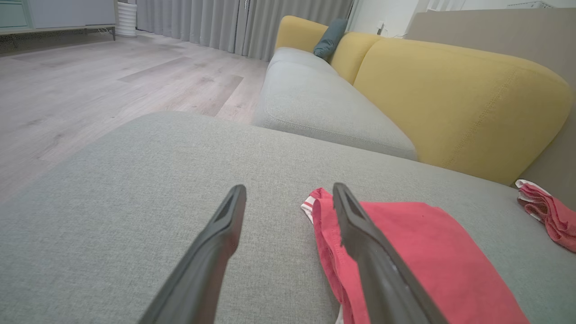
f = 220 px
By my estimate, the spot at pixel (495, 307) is 0.198 m from the camera.
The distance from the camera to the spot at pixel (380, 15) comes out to 2.152 m.
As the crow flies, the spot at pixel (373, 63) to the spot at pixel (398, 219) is 1.376 m.
